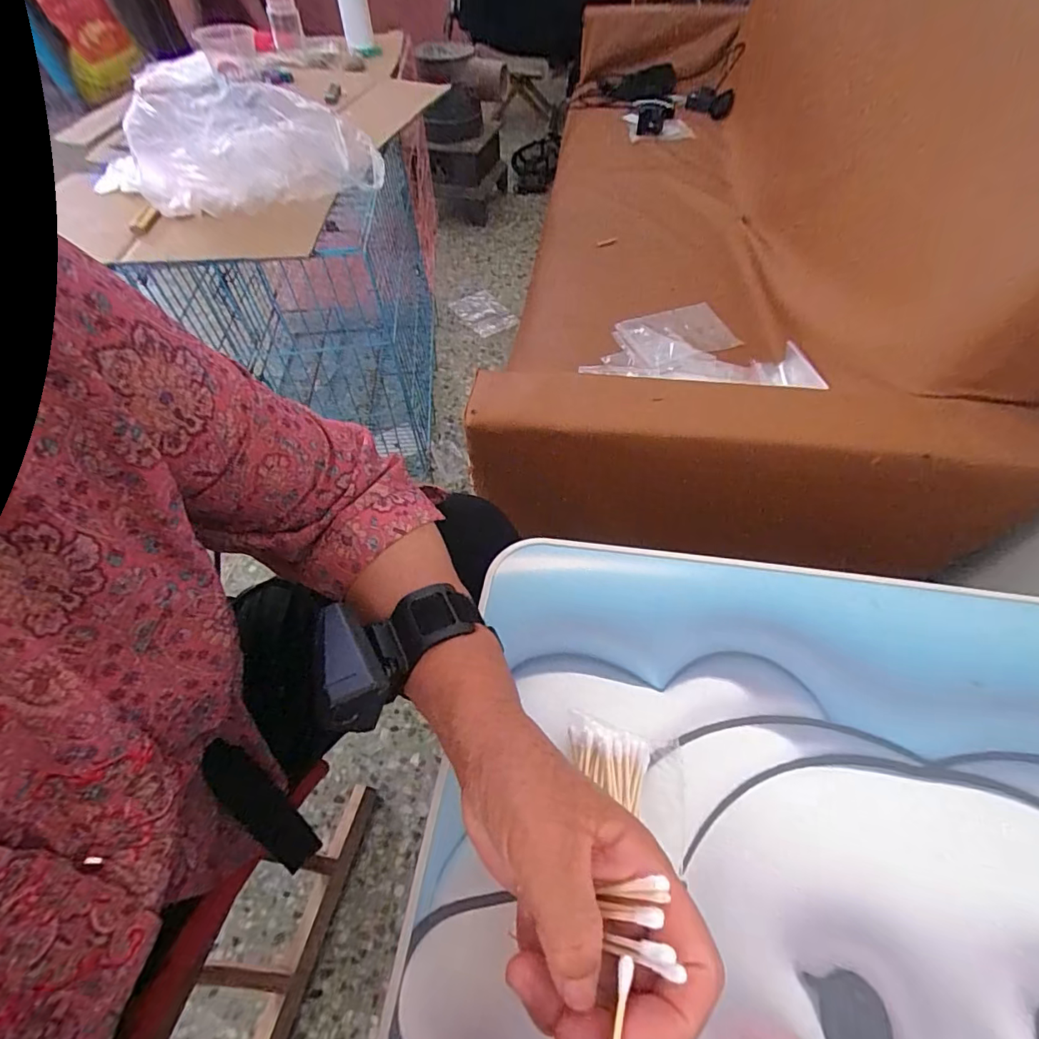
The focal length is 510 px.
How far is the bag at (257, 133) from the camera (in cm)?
67.4
